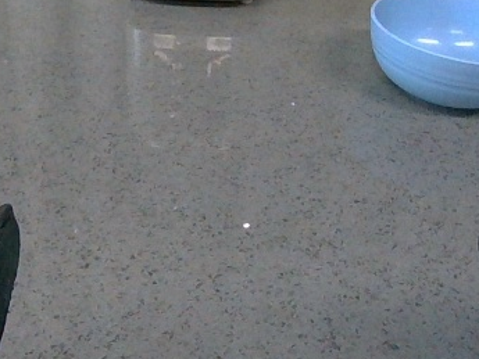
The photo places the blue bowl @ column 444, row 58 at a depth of three hundred sixty-six millimetres.
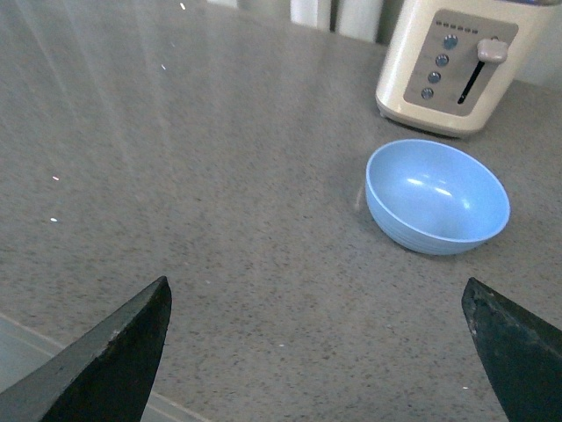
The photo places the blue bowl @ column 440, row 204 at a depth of three hundred sixty-seven millimetres.
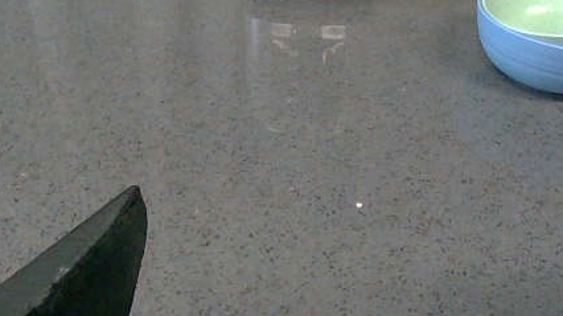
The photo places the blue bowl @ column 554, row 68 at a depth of three hundred seventy-nine millimetres.
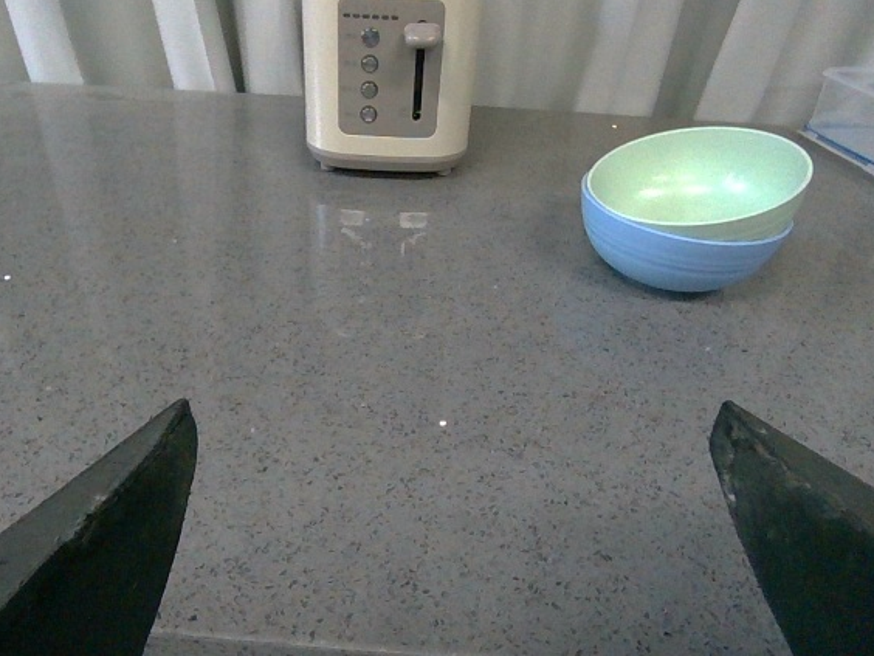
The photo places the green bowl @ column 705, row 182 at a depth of four hundred sixty-one millimetres.
